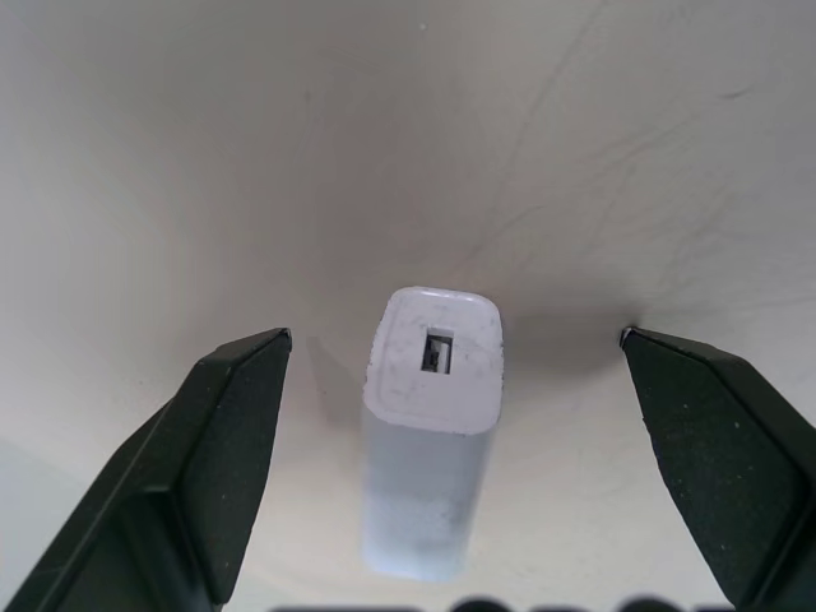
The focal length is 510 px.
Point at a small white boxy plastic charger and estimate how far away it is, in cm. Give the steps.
Location: (431, 394)
Opposite edges: (364, 423), (489, 444)
Apparent size = sqrt((489 - 364)**2 + (444 - 423)**2) = 127 px
True size ~ 2.0 cm
Distance from the camera = focal length * true size / apparent size = 510 * 2.0 / 127 = 8.0 cm
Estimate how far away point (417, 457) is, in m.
0.081
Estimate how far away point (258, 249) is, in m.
0.103
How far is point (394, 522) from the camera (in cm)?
9.2
